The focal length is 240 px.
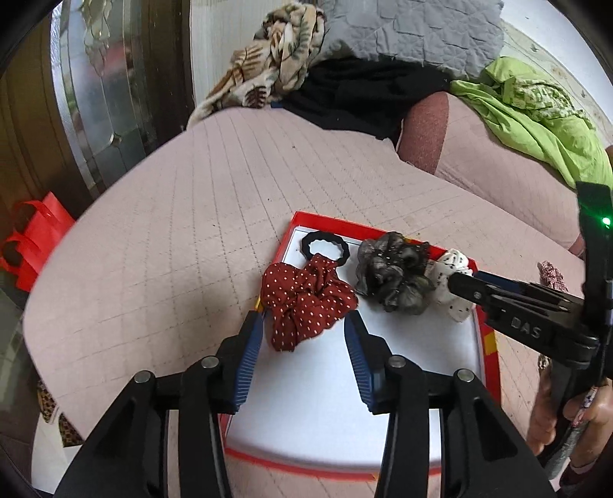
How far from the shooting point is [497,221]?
40.0cm

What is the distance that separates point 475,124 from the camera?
40.5 centimetres

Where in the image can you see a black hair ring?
[325, 249]

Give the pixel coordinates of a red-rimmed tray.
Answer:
(489, 345)

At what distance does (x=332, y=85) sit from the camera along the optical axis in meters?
0.491

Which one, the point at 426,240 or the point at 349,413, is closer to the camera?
the point at 349,413

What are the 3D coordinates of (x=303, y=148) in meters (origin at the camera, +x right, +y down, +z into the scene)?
(-0.003, -0.223, 0.447)

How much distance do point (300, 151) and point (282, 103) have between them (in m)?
0.276

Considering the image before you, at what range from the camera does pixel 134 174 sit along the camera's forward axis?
37.6cm

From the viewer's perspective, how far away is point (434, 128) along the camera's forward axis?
44.5 centimetres

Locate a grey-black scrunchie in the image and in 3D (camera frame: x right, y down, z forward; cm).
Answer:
[395, 278], at (8.6, 2.0, 21.1)

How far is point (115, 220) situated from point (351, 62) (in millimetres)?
653

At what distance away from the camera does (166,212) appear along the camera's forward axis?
0.306 meters

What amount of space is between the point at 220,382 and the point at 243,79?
71.9 centimetres

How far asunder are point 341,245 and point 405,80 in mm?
502

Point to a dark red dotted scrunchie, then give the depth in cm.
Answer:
[305,303], 20.2 cm

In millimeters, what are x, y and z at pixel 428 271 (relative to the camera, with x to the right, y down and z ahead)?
(151, 17, 258)

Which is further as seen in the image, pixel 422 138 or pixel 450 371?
pixel 422 138

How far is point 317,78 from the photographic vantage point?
0.507m

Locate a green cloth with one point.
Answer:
(536,111)

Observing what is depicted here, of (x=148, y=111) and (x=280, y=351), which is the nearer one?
(x=280, y=351)

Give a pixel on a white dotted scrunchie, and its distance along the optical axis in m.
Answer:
(442, 276), 0.237 m

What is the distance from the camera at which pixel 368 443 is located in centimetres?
14.9
